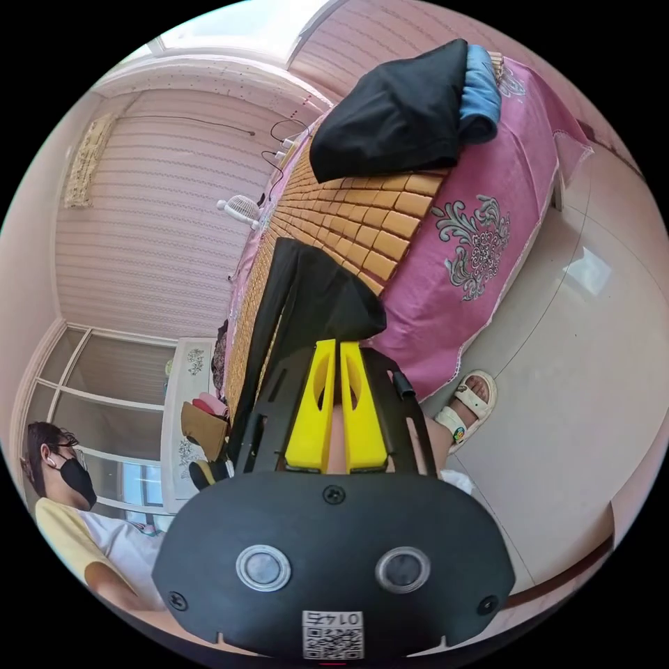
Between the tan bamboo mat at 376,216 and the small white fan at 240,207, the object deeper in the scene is the small white fan.
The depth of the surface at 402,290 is 25.1 cm.
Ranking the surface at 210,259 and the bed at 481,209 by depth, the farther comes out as the surface at 210,259.
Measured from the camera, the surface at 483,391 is 56.1 cm away.
